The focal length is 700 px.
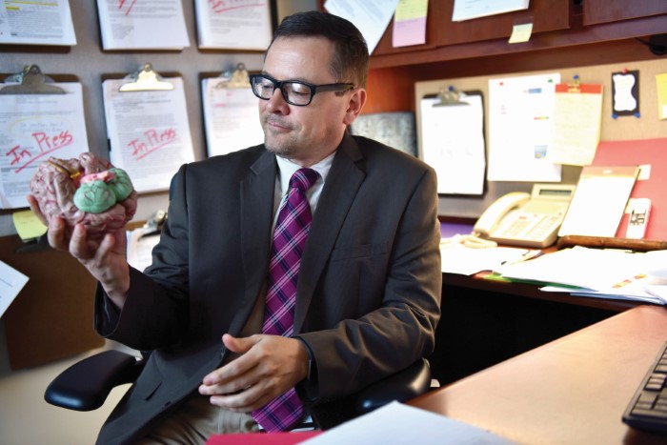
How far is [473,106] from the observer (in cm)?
225

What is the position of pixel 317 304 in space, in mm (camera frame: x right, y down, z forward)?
(-31, 164, 1405)

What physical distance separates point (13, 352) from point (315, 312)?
0.90 metres

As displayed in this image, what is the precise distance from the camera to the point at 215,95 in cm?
213

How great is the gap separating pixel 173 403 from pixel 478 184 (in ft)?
4.31

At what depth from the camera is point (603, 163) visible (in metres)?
1.95

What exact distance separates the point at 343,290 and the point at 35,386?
982mm

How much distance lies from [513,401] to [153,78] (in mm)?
1453

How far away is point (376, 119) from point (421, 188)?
0.92 metres

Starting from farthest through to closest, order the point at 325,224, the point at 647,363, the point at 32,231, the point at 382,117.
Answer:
1. the point at 382,117
2. the point at 32,231
3. the point at 325,224
4. the point at 647,363

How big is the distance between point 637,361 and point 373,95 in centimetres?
150

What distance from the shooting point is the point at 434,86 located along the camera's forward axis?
92.6 inches

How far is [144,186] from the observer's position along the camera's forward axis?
2.00 meters

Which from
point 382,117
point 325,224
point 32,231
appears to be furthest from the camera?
point 382,117

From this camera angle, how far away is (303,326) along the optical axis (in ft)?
4.49

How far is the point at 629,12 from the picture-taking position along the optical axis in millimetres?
1597

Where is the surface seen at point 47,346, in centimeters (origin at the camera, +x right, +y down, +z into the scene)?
(-76, 33, 187)

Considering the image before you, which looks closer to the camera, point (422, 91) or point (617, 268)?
point (617, 268)

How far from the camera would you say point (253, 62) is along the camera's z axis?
2236mm

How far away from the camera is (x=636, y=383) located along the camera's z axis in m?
0.94

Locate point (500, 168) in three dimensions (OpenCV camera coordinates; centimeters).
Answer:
(53, -17, 221)

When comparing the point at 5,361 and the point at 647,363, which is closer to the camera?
the point at 647,363

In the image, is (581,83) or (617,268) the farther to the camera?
(581,83)
